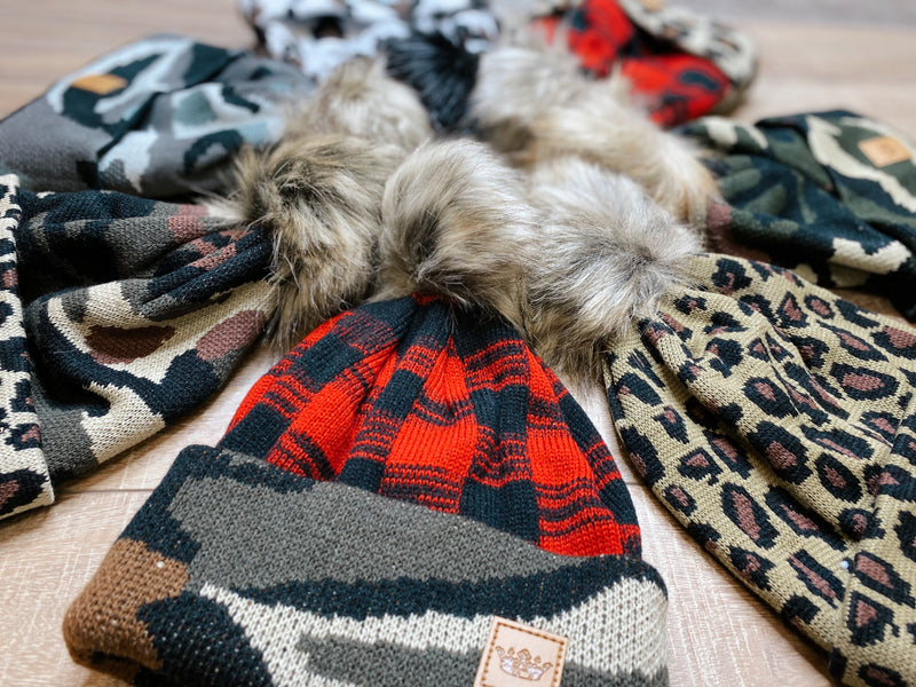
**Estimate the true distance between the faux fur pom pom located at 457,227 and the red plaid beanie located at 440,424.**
Around 12 centimeters

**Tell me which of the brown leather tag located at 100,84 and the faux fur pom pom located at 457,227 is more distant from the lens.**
The brown leather tag

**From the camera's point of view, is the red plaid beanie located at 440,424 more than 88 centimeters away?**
No

